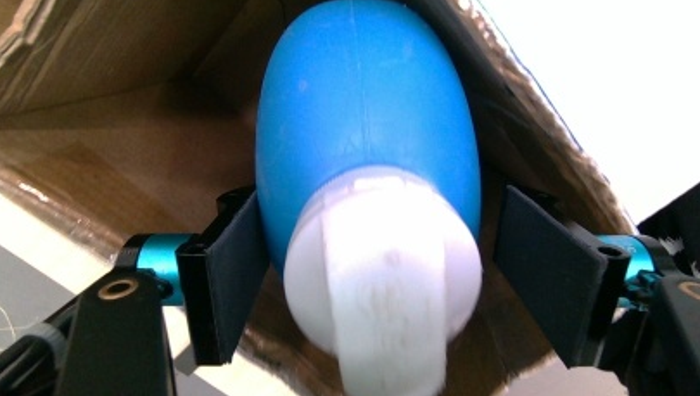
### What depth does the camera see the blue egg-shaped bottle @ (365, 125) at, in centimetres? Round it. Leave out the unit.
7

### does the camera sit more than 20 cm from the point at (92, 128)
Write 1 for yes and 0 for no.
0

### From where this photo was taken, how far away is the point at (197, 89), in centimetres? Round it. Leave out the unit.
21

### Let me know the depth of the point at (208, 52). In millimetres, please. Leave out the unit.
212

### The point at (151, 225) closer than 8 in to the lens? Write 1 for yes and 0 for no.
1

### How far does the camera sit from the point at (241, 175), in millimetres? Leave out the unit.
163

